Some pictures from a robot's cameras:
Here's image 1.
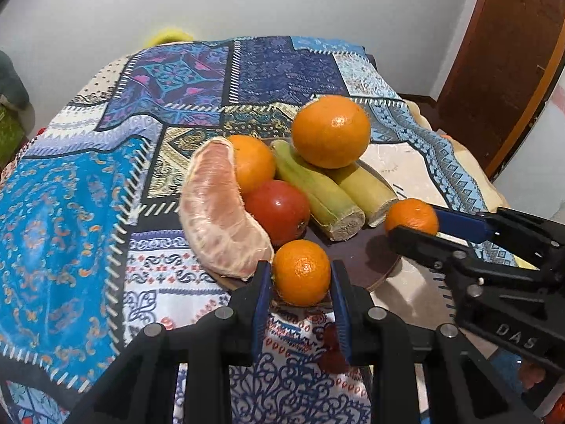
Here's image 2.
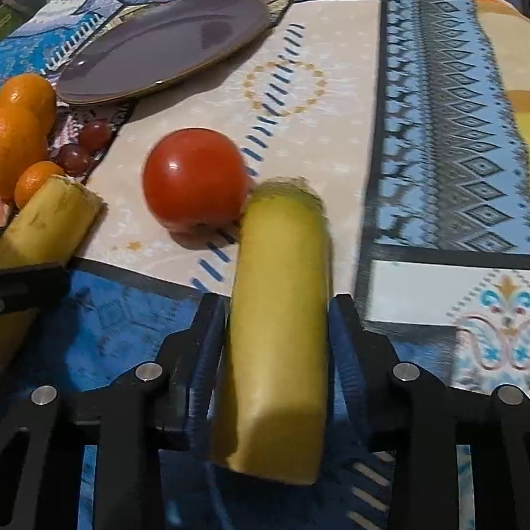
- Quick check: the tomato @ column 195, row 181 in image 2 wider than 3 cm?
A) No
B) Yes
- B) Yes
